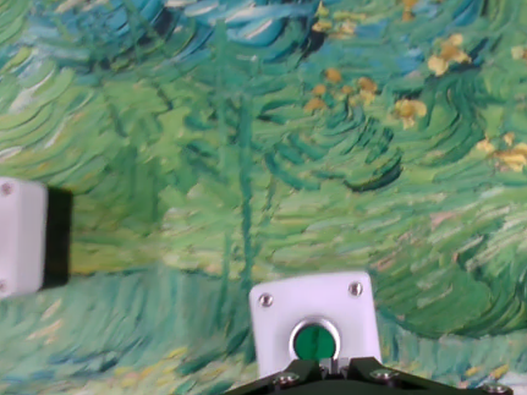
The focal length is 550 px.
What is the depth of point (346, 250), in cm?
39.0
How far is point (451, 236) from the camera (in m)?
0.388
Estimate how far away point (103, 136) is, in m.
0.396
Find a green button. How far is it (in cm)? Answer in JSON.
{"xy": [313, 343], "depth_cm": 30.5}
